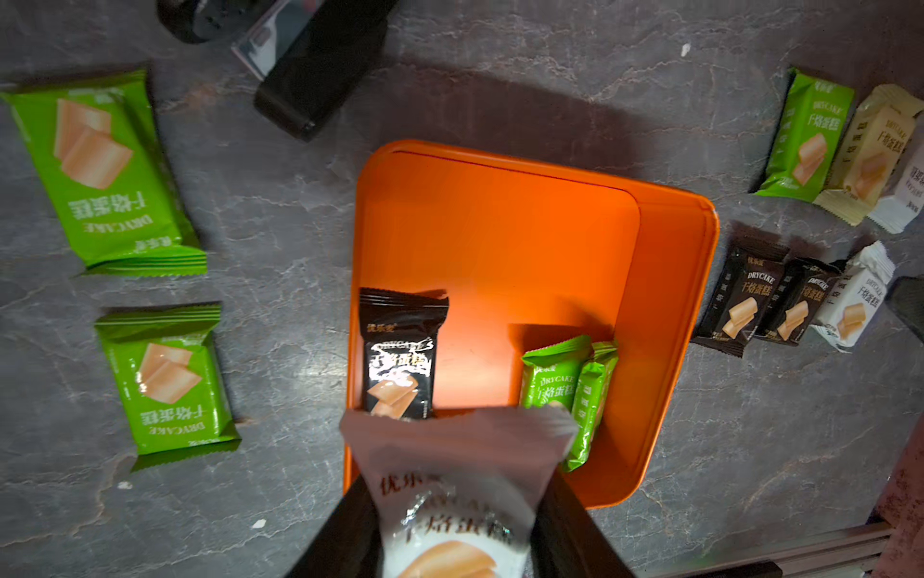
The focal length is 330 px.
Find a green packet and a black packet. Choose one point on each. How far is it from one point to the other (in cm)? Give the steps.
Green packet: at (159, 348), depth ≈ 16.5 cm
Black packet: at (752, 271), depth ≈ 24.2 cm
Offset across the image ≈ 37.4 cm
Depth offset = 24.2 - 16.5 = 7.7 cm
Straight-line distance = sqrt(offset across the image^2 + depth offset^2) = sqrt(37.4^2 + 7.7^2) = 38.2 cm
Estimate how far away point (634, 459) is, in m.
0.22
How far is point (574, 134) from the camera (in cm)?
20.0
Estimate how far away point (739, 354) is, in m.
0.28
